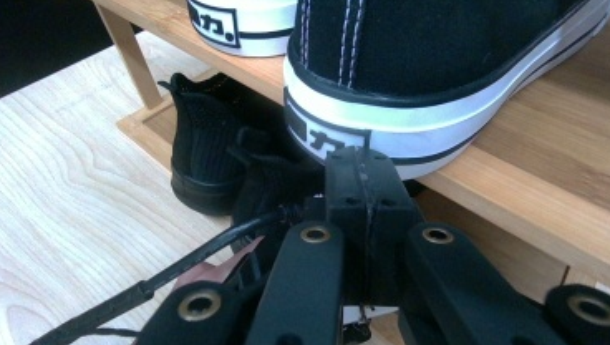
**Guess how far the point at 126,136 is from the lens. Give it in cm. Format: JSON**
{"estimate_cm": 41}

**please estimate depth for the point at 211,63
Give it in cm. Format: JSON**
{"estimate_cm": 18}

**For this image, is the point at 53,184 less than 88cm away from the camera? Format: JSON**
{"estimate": true}

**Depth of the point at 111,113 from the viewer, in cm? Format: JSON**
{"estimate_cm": 44}

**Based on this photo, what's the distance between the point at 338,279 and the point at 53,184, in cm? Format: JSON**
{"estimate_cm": 40}

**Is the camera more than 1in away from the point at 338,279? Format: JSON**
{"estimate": true}

